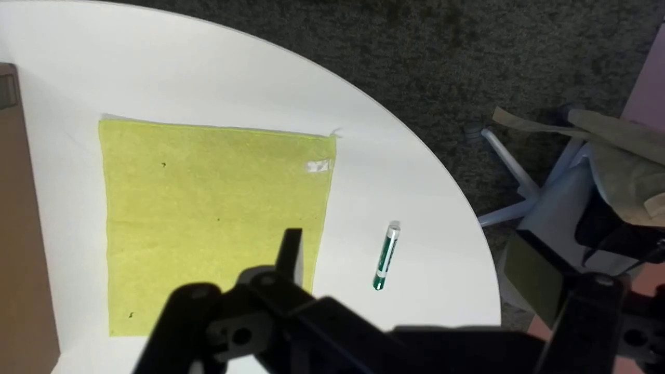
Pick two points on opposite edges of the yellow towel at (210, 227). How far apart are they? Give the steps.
Real span ~ 32.0 cm
Edge pixels: (107, 227), (322, 227)
Apparent span = 322 - 107 = 215 px
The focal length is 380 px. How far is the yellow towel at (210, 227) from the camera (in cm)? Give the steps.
Distance = focal length * real span / apparent span = 380 * 32.0 / 215 = 56.6 cm
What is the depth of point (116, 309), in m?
0.620
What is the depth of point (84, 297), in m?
0.602
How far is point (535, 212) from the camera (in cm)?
109.6
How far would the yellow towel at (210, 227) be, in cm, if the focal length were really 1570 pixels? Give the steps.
Distance = focal length * real span / apparent span = 1570 * 32.0 / 215 = 233.7 cm
